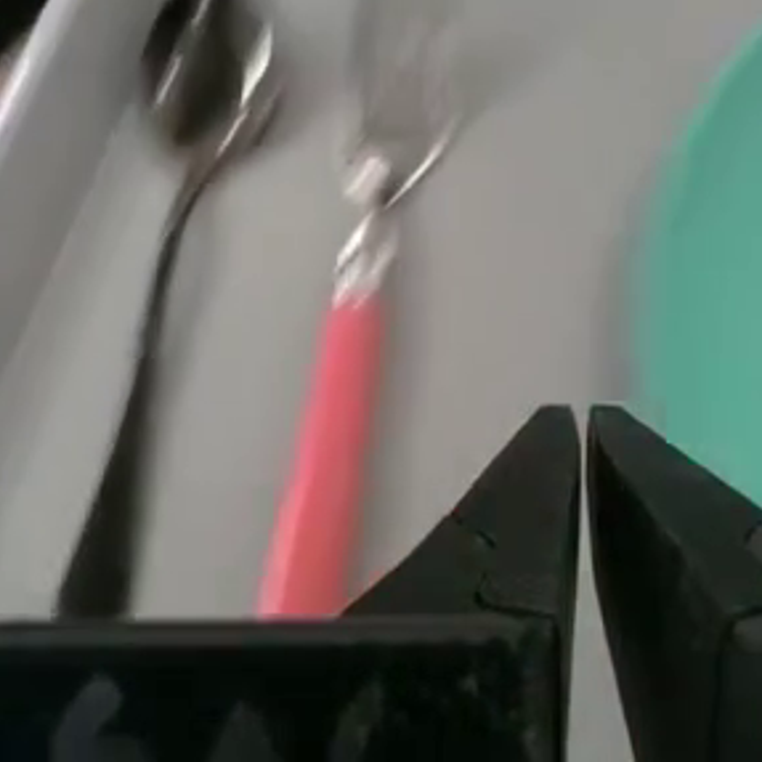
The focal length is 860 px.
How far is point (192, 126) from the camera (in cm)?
23.9
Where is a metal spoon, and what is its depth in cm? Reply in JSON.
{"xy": [211, 62], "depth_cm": 24.2}
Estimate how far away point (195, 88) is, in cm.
24.0
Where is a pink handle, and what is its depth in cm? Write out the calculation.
Position in the image: (304, 588)
Edge pixels: (295, 452), (363, 463)
Span in the image = √((363 − 295)² + (463 − 452)²) = 69 px
Actual span ≈ 1.7 cm
Depth = focal length × actual span / span in the image = 860 × 1.7 / 69 = 21.2 cm
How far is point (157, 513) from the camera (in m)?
0.206
